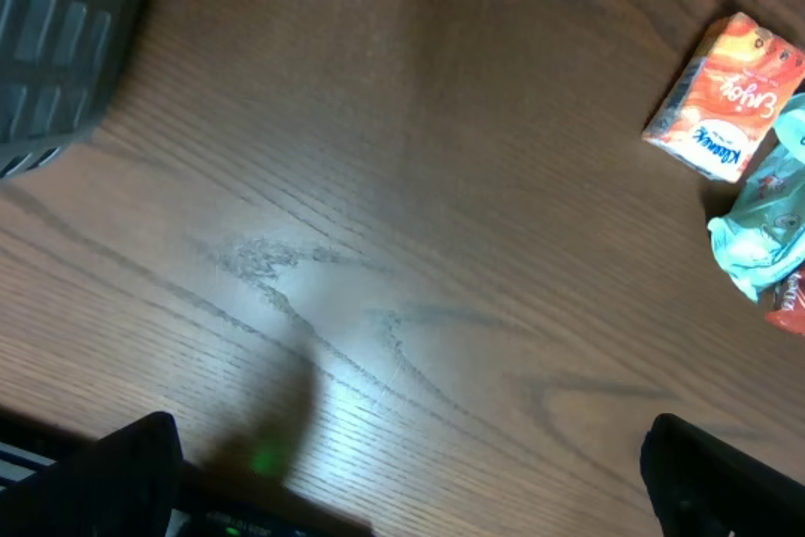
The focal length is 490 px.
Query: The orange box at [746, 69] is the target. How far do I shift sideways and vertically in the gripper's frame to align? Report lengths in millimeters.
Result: right: 177 mm, then up: 55 mm
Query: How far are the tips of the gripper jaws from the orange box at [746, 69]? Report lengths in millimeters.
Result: roughly 274 mm
